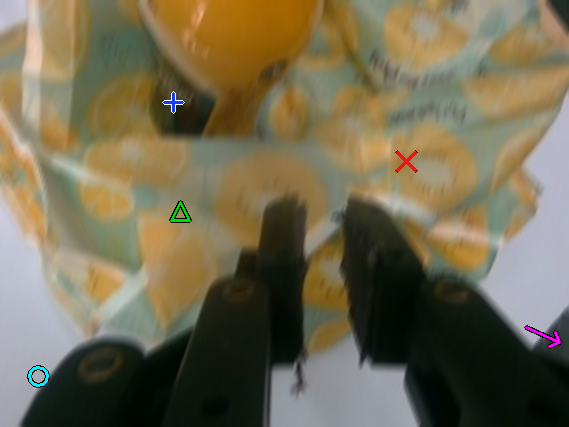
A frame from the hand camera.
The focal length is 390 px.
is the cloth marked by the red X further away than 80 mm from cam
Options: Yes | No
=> Yes
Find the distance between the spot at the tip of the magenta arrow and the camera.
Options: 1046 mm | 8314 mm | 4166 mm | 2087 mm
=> 1046 mm
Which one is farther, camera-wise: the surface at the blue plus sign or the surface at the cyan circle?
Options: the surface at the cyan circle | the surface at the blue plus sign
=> the surface at the cyan circle
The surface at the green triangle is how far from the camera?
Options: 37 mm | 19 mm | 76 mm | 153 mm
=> 153 mm
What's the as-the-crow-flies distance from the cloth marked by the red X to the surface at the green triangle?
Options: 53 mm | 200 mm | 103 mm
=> 103 mm
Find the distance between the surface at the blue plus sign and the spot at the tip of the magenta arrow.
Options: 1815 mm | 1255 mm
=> 1255 mm
